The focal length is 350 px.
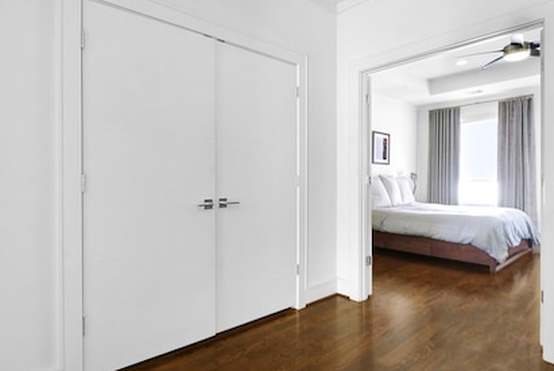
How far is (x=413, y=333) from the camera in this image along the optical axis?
252cm

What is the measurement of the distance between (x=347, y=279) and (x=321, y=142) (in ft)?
4.13

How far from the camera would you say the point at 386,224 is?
196 inches

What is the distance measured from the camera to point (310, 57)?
304 cm

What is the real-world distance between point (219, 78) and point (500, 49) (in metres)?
4.02

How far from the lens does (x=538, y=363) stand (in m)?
2.16

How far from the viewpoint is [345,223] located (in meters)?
3.25

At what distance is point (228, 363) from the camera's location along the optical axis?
81.7 inches

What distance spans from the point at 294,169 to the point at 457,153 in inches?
205

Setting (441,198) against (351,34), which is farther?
(441,198)

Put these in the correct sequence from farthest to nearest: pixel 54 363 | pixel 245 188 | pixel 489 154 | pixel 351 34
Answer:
pixel 489 154
pixel 351 34
pixel 245 188
pixel 54 363

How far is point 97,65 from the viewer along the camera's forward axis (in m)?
1.82

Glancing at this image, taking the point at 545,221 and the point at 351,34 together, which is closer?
the point at 545,221

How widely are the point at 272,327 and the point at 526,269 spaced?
3.46m

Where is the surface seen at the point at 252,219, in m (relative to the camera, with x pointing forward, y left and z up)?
(2.62, 0.19, -0.25)

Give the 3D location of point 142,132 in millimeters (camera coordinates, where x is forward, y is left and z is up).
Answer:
(1986, 784, 302)

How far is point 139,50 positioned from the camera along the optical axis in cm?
198

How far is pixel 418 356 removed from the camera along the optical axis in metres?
2.21

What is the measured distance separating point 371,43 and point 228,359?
2.66 meters

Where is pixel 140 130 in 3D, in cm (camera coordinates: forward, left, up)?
(198, 79, 32)

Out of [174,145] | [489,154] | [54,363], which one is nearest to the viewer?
[54,363]

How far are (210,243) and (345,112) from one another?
1.73 meters
